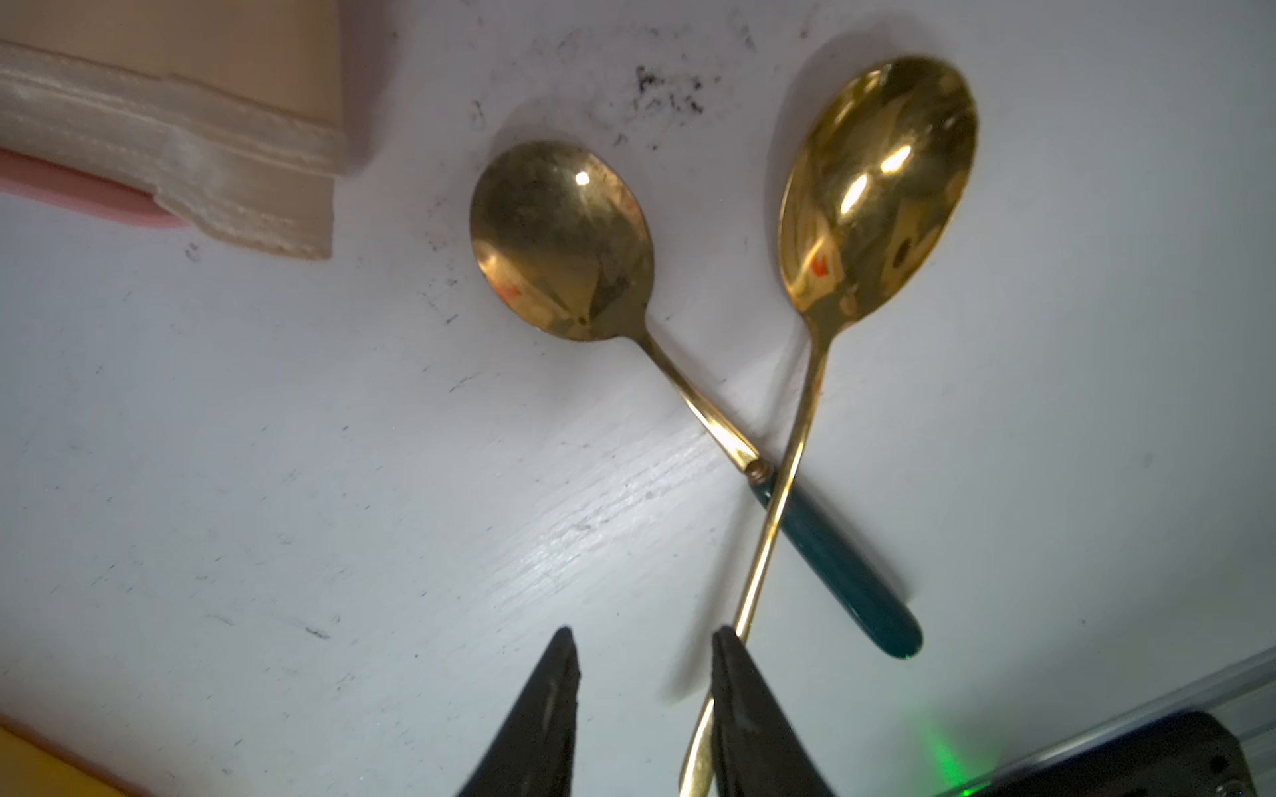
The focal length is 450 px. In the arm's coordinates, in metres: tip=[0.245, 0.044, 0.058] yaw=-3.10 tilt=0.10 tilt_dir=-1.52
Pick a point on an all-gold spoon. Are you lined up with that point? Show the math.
All-gold spoon: pixel (876, 178)
Where the gripper would land: (638, 509)
Error right in the image ≈ 0.051 m
Error up in the image ≈ 0.088 m
Image right, in the arm's axes = (cos(yaw), sin(yaw)) = (cos(-3.10), sin(-3.10)) = (-0.999, -0.042)
Image up, in the arm's axes = (-sin(yaw), cos(yaw)) = (0.042, -0.999)
Move = error right × image right + error up × image up = 0.051 × (-0.999, -0.042) + 0.088 × (0.042, -0.999) = (-0.047, -0.090) m
Target = tip + move = (0.245, 0.044) + (-0.047, -0.090) = (0.198, -0.046) m
Distance to move = √((-0.047)² + (-0.090)²) = 0.102 m
Lined up (within 0.02 m)? 0.102 ≥ 0.02, so no
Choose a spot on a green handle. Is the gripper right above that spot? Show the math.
Green handle: pixel (851, 580)
Where the gripper would land: (638, 509)
Error right in the image ≈ 0.066 m
Error up in the image ≈ -0.017 m
Image right, in the arm's axes = (cos(yaw), sin(yaw)) = (cos(-3.10), sin(-3.10)) = (-0.999, -0.042)
Image up, in the arm's axes = (-sin(yaw), cos(yaw)) = (0.042, -0.999)
Move = error right × image right + error up × image up = 0.066 × (-0.999, -0.042) + (-0.017) × (0.042, -0.999) = (-0.067, 0.014) m
Target = tip + move = (0.245, 0.044) + (-0.067, 0.014) = (0.178, 0.058) m
Distance to move = √((-0.067)² + 0.014²) = 0.068 m
Lined up (within 0.02 m)? 0.068 ≥ 0.02, so no
